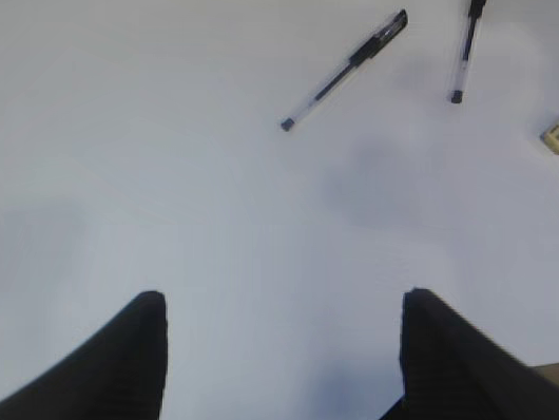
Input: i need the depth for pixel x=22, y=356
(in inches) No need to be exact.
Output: about 15 inches
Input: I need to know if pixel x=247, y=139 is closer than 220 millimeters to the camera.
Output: no
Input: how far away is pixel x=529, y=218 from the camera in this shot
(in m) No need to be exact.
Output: about 0.42 meters
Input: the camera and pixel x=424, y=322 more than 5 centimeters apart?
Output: yes
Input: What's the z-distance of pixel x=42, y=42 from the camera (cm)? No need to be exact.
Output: about 42 centimeters
